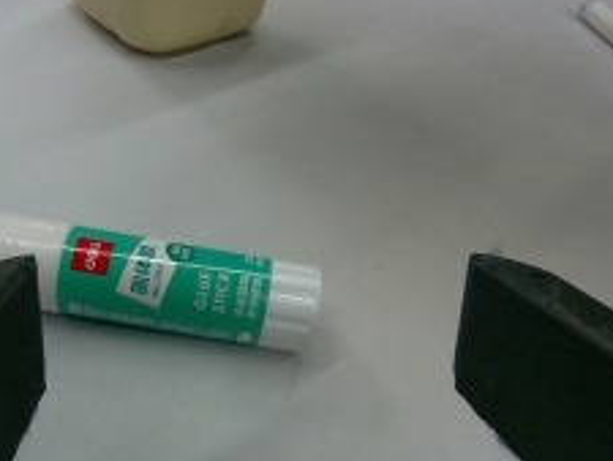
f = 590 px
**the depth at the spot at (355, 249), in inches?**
About 8.4in.

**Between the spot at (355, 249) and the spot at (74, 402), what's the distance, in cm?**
About 10.9cm.

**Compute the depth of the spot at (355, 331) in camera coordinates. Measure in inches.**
About 7.4in.

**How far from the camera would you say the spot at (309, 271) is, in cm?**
About 16.8cm.

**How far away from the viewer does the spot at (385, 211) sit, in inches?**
About 9.2in.

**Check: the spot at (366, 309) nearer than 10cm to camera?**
Nope.

